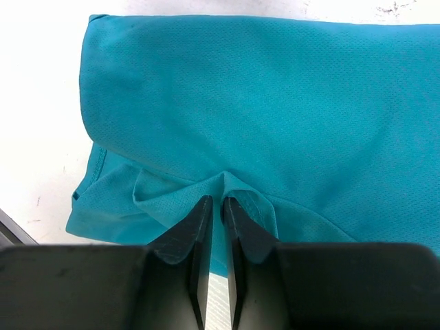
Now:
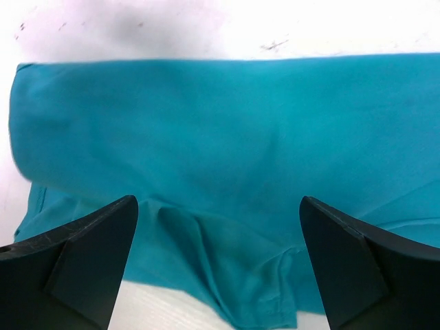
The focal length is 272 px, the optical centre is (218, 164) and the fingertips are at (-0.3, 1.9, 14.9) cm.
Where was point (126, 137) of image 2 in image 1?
[202, 104]
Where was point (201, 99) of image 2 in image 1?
[298, 67]
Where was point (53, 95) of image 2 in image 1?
[126, 51]
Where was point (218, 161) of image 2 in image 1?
[310, 144]
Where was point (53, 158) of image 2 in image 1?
[121, 120]
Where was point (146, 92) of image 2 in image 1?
[231, 54]
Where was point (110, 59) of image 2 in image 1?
[188, 14]
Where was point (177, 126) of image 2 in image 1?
[264, 98]
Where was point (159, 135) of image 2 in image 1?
[241, 106]
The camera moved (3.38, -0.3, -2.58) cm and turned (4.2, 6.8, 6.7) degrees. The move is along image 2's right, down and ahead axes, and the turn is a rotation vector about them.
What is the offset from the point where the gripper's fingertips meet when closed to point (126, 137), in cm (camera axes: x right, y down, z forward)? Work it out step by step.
Same point in image 1: (202, 104)
Lens distortion: small
With the camera's turn undone = (202, 104) rotated by (-4.2, -6.8, -6.7) degrees = (164, 128)
Disparity in x = 164 - 126 = 38 px
Pixels from centre = 164 - 218 = -54 px
Depth = (focal length × move right - pixels from centre × move ahead) / disparity = (272 × 3.38 - (-54) × (-2.58)) / 38 = (919.36 - 139.32) / 38 = 780.04 / 38 = 20.5 cm
Right of the camera = (x - centre x) × depth / focal length = (126 - 218) × 20.5 / 272 = -6.9 cm
Down from the camera = (y - centre y) × depth / focal length = (137 - 164) × 20.5 / 272 = -2.0 cm
From the fingertips = (right, down, depth) - fingertips = (-6.9, -2.0, 20.5) - (-0.3, 1.9, 14.9) = (-6.6, -3.9, 5.6) cm
Would closing now pinch that exact spot? no
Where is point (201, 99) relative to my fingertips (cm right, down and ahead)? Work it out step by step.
Same point in image 1: (298, 67)
Lens distortion: small
With the camera's turn undone = (298, 67) rotated by (-4.2, -6.8, -6.7) degrees = (253, 85)
Disparity in x = 253 - 201 = 52 px
Pixels from centre = 253 - 218 = 35 px
Depth = (focal length × move right - pixels from centre × move ahead) / disparity = (272 × 3.38 - 35 × (-2.58)) / 52 = (919.36 - (-90.3)) / 52 = 1009.66 / 52 = 19.4 cm
Right of the camera = (x - centre x) × depth / focal length = (201 - 218) × 19.4 / 272 = -1.2 cm
Down from the camera = (y - centre y) × depth / focal length = (99 - 164) × 19.4 / 272 = -4.6 cm
From the fingertips = (right, down, depth) - fingertips = (-1.2, -4.6, 19.4) - (-0.3, 1.9, 14.9) = (-0.9, -6.5, 4.5) cm
Would closing now pinch that exact spot? no
